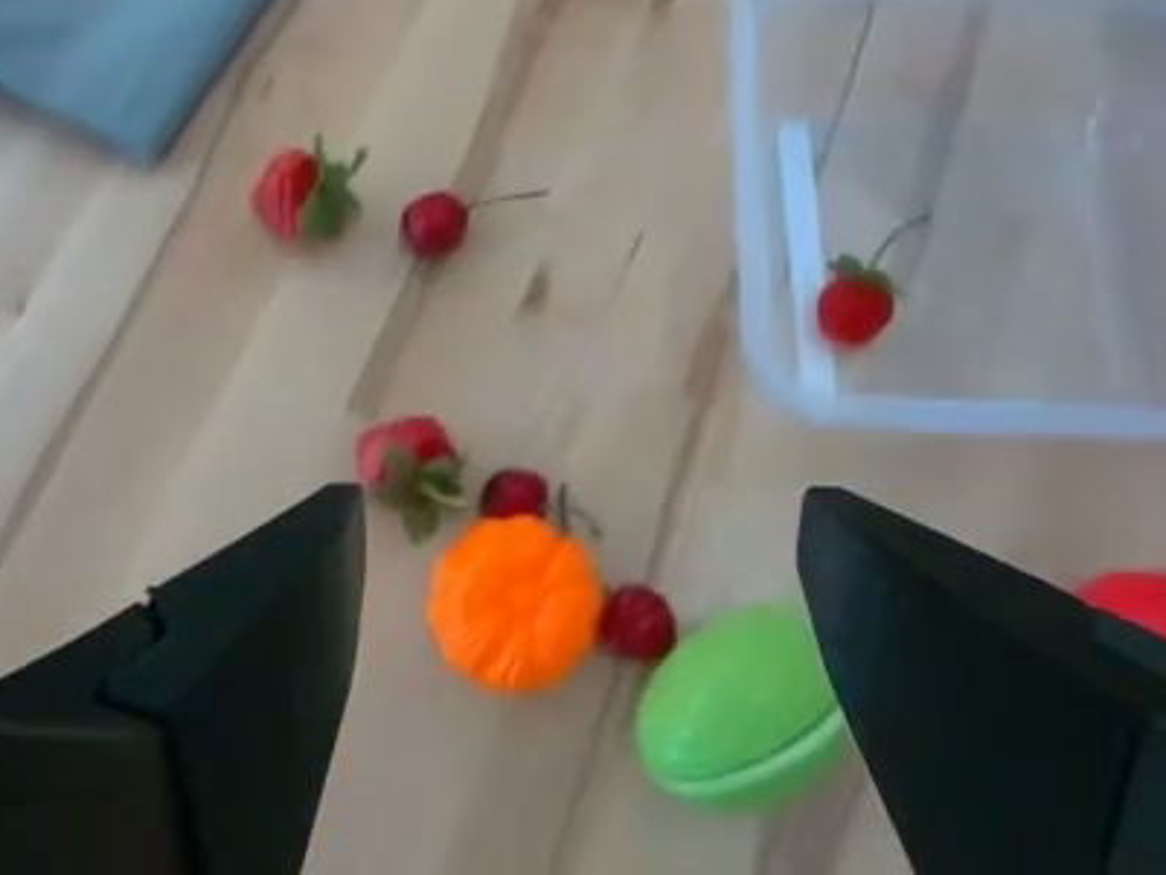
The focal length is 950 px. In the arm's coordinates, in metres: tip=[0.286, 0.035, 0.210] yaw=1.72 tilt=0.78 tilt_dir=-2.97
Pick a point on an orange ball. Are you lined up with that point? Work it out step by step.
Orange ball: at (516, 600)
Where the gripper would land, going straight down: (548, 683)
Error right in the picture ≈ -0.010 m
Error up in the picture ≈ 0.022 m
Picture right, in the arm's axes = (cos(yaw), sin(yaw)) = (cos(1.72), sin(1.72)) = (-0.149, 0.989)
Picture up, in the arm's axes = (-sin(yaw), cos(yaw)) = (-0.989, -0.149)
Move = error right × picture right + error up × picture up = -0.010 × (-0.149, 0.989) + 0.022 × (-0.989, -0.149) = (-0.020, -0.013) m
Goal = tip + move = (0.286, 0.035) + (-0.020, -0.013) = (0.266, 0.022) m
Distance to move = √((-0.020)² + (-0.013)²) = 0.024 m
Lined up (within 0.02 m)? 0.024 ≥ 0.02, so no
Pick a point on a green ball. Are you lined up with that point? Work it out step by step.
Green ball: at (742, 704)
Where the gripper would land, going straight down: (548, 683)
Error right in the picture ≈ 0.054 m
Error up in the picture ≈ -0.007 m
Picture right, in the arm's axes = (cos(yaw), sin(yaw)) = (cos(1.72), sin(1.72)) = (-0.149, 0.989)
Picture up, in the arm's axes = (-sin(yaw), cos(yaw)) = (-0.989, -0.149)
Move = error right × picture right + error up × picture up = 0.054 × (-0.149, 0.989) + (-0.007) × (-0.989, -0.149) = (-0.001, 0.054) m
Goal = tip + move = (0.286, 0.035) + (-0.001, 0.054) = (0.285, 0.089) m
Distance to move = √((-0.001)² + 0.054²) = 0.054 m
Lined up (within 0.02 m)? 0.054 ≥ 0.02, so no
